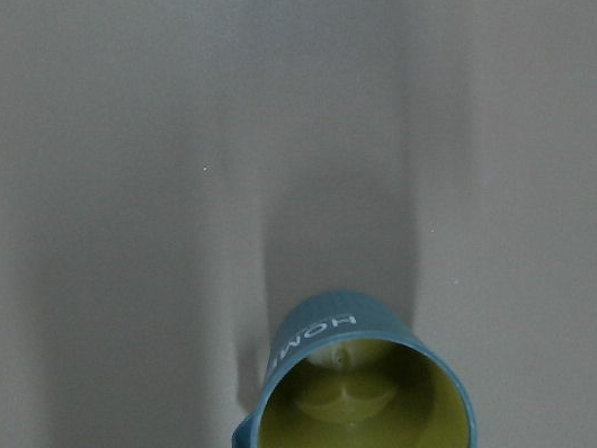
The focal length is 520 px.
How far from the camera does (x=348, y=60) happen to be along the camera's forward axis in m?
0.28

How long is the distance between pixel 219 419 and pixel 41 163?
0.558ft

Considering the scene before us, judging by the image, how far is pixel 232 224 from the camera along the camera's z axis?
0.28 metres

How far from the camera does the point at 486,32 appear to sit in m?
0.28

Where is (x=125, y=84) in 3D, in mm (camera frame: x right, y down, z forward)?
(-92, -74, 276)

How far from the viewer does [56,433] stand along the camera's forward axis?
0.29 m

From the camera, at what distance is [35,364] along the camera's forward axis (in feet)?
0.94

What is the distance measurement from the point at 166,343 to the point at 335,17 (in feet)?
0.65

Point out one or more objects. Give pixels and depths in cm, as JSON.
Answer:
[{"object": "cup", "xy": [362, 410], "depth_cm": 28.9}]

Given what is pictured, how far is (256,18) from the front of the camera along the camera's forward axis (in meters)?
0.27

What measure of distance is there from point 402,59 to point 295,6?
63mm

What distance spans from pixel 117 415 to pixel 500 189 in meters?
0.24

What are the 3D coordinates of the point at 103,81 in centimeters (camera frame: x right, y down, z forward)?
(-10.4, -7.6, 27.6)

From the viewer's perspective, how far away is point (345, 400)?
0.948 ft

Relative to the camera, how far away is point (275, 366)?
20.7 cm
